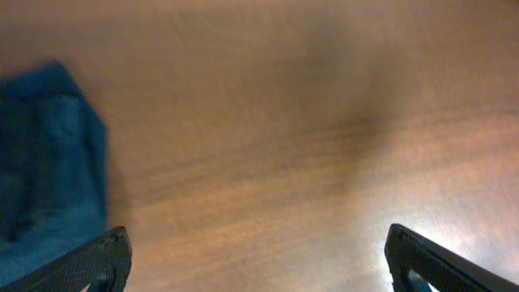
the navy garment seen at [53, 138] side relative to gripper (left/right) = left
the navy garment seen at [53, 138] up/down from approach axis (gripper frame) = down: 0.048 m
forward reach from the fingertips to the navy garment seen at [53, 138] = 0.194 m
